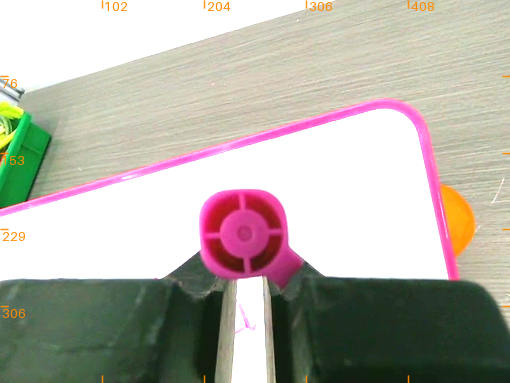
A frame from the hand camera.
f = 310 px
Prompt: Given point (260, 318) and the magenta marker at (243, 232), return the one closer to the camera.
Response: the magenta marker at (243, 232)

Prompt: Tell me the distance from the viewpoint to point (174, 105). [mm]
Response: roughly 501 millimetres

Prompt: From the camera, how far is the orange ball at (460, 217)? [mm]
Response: roughly 249 millimetres

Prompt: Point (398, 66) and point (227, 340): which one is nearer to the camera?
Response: point (227, 340)

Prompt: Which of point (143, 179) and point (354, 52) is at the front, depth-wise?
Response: point (143, 179)

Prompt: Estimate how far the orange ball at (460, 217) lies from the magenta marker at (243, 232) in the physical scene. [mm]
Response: roughly 251 millimetres

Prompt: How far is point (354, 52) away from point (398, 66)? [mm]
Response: roughly 62 millimetres

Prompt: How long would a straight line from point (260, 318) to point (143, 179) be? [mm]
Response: roughly 123 millimetres

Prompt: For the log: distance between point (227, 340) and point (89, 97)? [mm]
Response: roughly 653 millimetres

